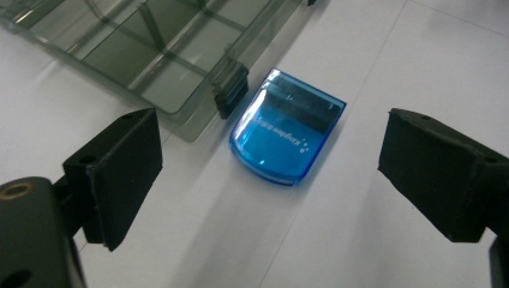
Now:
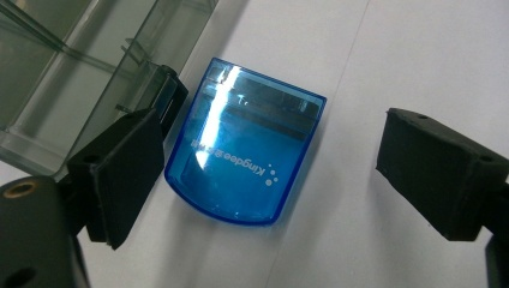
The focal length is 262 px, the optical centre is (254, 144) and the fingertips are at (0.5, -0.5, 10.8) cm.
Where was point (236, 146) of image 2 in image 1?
[282, 124]
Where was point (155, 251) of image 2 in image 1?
[207, 196]
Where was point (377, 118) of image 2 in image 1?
[380, 128]
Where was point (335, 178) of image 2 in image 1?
[346, 164]
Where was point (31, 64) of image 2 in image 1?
[138, 58]
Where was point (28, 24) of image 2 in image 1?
[152, 29]
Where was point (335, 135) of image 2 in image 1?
[349, 135]
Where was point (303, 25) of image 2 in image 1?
[332, 60]
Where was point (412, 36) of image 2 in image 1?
[410, 78]
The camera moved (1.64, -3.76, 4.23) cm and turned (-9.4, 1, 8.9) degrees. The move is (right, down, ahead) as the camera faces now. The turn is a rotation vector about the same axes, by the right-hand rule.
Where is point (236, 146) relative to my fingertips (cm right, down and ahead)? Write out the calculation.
Match in image 1: (282, 124)
Lens distortion: small
With the camera's turn undone = (282, 124) rotated by (9.4, -1, -8.9) degrees = (271, 76)
Disparity in y = 76 − 146 = -70 px
Pixels from centre = 76 − 144 = -68 px
Depth = (focal length × move down − pixels from centre × move ahead) / disparity = (262 × (-3.76) − (-68) × 4.23) / (-70) = (-985.12 − (-287.64)) / (-70) = -697.48 / (-70) = 10.0 cm
Right of the camera = (x − centre x) × depth / focal length = (236 − 254) × 10.0 / 262 = -0.7 cm
Down from the camera = (y − centre y) × depth / focal length = (146 − 144) × 10.0 / 262 = 0.1 cm
Offset = (right, down, depth) − fingertips = (-0.7, 0.1, 10.0) − (0.5, -0.5, 10.8) = (-1.2, 0.6, -0.8) cm
Between the fingers? yes
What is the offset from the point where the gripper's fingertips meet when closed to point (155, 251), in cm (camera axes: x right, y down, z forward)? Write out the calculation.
Match in image 1: (207, 196)
Lens distortion: small
With the camera's turn undone = (207, 196) rotated by (9.4, -1, -8.9) degrees = (208, 159)
Disparity in y = 159 − 251 = -92 px
Pixels from centre = 159 − 144 = 15 px
Depth = (focal length × move down − pixels from centre × move ahead) / disparity = (262 × (-3.76) − 15 × 4.23) / (-92) = (-985.12 − 63.45) / (-92) = -1048.57 / (-92) = 11.4 cm
Right of the camera = (x − centre x) × depth / focal length = (155 − 254) × 11.4 / 262 = -4.3 cm
Down from the camera = (y − centre y) × depth / focal length = (251 − 144) × 11.4 / 262 = 4.7 cm
Offset = (right, down, depth) − fingertips = (-4.3, 4.7, 11.4) − (0.5, -0.5, 10.8) = (-4.8, 5.2, 0.6) cm
Between the fingers? no
